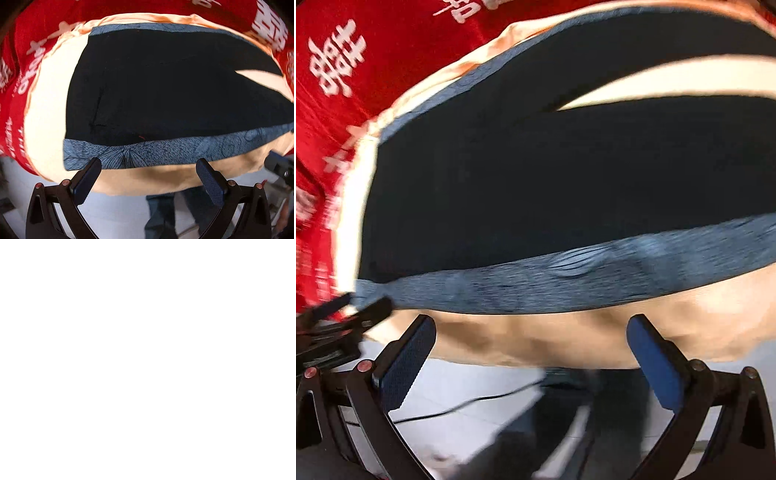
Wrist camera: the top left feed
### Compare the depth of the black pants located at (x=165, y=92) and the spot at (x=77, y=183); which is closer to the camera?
The spot at (x=77, y=183) is in front.

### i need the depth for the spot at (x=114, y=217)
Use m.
About 0.606 metres.

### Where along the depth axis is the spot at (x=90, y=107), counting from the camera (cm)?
Looks like 16.1 centimetres.

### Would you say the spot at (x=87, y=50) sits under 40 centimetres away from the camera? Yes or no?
Yes

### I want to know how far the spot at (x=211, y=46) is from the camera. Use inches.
Its depth is about 7.7 inches.

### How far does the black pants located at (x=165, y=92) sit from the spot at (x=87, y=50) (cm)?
20.4 centimetres or so.

